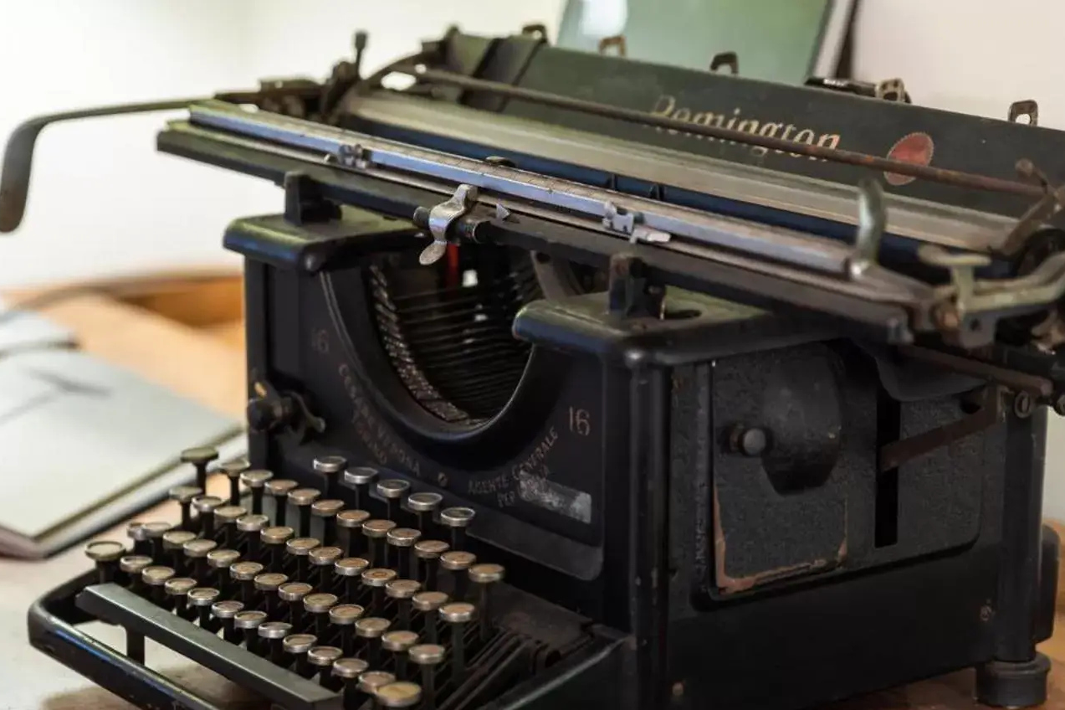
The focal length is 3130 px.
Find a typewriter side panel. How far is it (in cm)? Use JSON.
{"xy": [846, 551], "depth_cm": 132.8}
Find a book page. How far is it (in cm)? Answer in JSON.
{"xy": [7, 444], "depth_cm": 172.9}
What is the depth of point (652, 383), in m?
1.254
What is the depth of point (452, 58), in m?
1.630
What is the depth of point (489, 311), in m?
1.490
